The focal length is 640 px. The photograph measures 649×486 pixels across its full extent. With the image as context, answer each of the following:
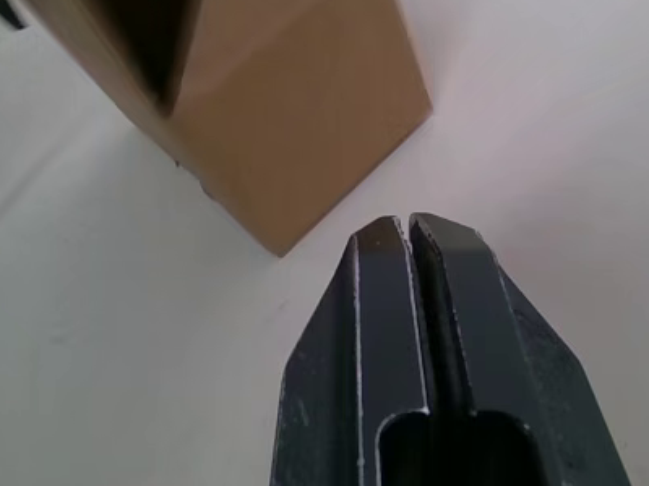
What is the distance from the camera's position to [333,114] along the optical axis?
0.527 ft

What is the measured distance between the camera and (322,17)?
0.144 m

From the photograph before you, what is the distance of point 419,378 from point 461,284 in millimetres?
14

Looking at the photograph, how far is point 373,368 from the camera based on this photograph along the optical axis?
6.3cm

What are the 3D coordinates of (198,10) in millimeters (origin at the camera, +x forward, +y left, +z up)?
(124, 25, 46)

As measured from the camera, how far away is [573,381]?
0.214 feet

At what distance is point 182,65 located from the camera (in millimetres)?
129

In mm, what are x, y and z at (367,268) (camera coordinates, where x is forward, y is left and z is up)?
(74, -5, -3)

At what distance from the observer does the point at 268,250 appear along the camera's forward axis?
179 mm

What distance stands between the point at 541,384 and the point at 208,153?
0.102 metres

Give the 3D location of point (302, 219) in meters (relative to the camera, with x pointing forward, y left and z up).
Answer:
(0.176, 0.006, 0.007)

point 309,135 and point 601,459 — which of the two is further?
point 309,135

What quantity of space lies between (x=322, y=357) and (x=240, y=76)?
0.292 ft

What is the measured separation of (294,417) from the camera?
0.064 meters

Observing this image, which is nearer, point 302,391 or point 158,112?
point 302,391

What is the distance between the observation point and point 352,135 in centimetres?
16.8

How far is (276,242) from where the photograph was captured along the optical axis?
6.89 inches

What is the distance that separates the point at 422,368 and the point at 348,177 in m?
0.117

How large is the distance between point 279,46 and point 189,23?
0.024m

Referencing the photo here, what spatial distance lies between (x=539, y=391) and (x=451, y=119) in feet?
0.424
